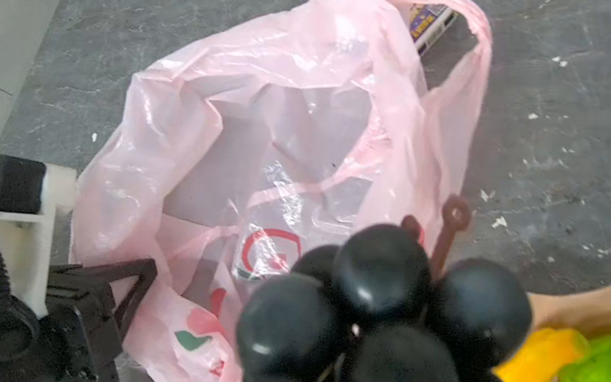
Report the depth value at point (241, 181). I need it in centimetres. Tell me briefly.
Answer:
The estimated depth of point (241, 181) from the camera is 43.9 cm.
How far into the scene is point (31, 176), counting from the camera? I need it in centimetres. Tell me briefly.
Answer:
Along the camera's viewing axis, point (31, 176) is 30.9 cm out.
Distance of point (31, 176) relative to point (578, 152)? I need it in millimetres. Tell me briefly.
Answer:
The Euclidean distance from point (578, 152) to point (31, 176) measures 380 mm.
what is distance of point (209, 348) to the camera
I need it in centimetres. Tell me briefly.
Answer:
Point (209, 348) sits 31.5 cm from the camera.
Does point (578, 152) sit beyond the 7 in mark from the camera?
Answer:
Yes.
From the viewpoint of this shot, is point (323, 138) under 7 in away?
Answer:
No.
